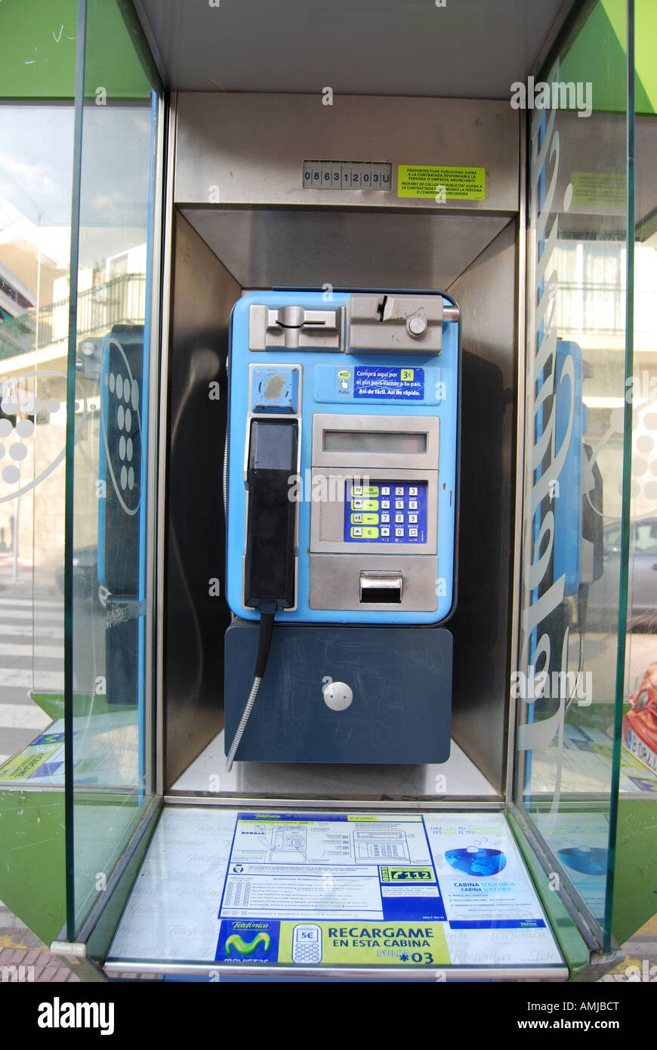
Depth of the spot at (652, 600) from the viewer (inches)? Return JSON.
Answer:
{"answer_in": 43.9}
How far would I have to move to get from the spot at (266, 539) to the stainless steel phone panel at (349, 581) in a straight line (inches)? Return JSON.
Answer:
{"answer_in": 4.3}
Where along the depth axis is the lcd display screen, counting from the camera (inches)? Return JSON.
Answer:
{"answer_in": 35.7}
